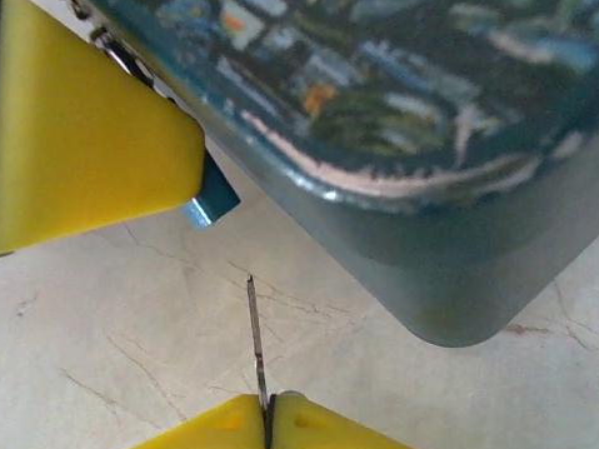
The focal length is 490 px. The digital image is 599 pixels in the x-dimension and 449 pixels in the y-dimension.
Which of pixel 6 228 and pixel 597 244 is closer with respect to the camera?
pixel 6 228

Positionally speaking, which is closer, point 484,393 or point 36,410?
point 484,393

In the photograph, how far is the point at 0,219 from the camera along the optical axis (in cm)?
6.4

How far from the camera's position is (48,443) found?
0.150m

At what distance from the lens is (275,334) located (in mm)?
131

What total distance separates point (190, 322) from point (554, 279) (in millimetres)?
94

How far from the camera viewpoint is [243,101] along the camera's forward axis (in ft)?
0.175

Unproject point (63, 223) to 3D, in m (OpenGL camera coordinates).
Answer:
(-0.035, 0.000, -0.070)

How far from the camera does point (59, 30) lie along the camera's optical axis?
0.221ft

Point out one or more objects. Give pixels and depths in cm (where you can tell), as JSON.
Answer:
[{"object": "padlock", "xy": [213, 201], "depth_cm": 10.1}, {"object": "key", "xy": [256, 338]}]

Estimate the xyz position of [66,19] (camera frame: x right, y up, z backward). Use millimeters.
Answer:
(-103, 91, -212)

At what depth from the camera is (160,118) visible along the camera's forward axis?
0.278 ft

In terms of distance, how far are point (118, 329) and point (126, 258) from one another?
0.023m

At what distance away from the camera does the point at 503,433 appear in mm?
105

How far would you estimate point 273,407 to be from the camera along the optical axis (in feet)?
0.274

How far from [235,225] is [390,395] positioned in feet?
0.211

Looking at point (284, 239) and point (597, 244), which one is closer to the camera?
point (597, 244)

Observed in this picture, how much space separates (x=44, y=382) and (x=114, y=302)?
3.8 cm
